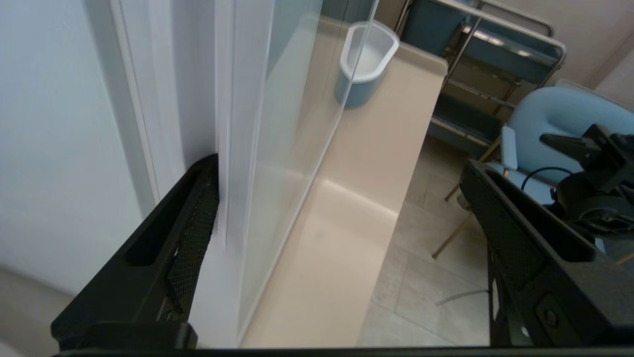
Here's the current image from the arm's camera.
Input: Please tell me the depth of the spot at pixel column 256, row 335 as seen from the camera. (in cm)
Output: 28.5
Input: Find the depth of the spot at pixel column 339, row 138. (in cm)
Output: 51.5
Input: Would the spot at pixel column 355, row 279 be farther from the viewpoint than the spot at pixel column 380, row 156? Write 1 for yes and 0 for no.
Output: 0
